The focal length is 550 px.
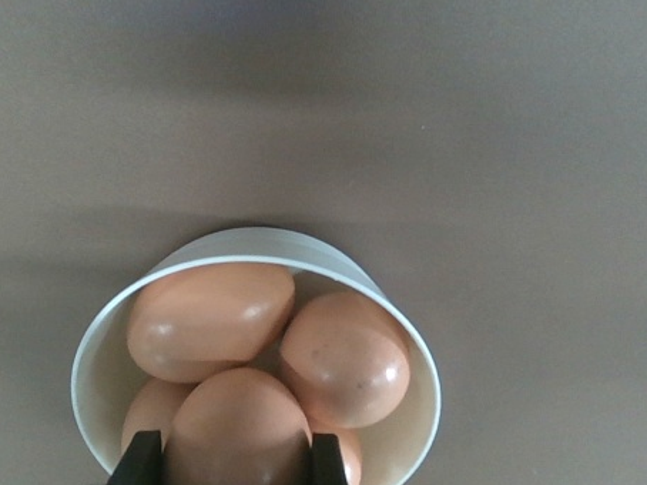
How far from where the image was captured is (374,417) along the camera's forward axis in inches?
6.77

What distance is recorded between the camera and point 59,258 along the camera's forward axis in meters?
0.194

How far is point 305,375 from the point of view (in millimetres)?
168

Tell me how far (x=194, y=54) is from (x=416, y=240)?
0.097 metres

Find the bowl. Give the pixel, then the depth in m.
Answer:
(413, 340), 0.172 m

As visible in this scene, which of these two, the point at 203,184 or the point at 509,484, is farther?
the point at 509,484

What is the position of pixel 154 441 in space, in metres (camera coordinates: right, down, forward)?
(-0.046, 0.055, 0.146)

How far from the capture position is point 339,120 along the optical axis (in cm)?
17.8

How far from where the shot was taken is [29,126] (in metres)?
0.173

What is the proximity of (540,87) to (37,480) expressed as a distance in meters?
0.266

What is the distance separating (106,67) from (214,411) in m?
0.109

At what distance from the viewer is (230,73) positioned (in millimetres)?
170

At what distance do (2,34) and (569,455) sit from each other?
0.902ft

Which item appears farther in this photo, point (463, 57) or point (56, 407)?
point (56, 407)

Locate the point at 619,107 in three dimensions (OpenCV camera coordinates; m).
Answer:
(0.092, -0.042, 0.182)

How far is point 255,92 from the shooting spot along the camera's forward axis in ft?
0.567

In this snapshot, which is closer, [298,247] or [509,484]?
[298,247]

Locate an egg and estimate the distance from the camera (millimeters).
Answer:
(237, 468), 135 millimeters

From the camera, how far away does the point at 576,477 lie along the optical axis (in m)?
0.256
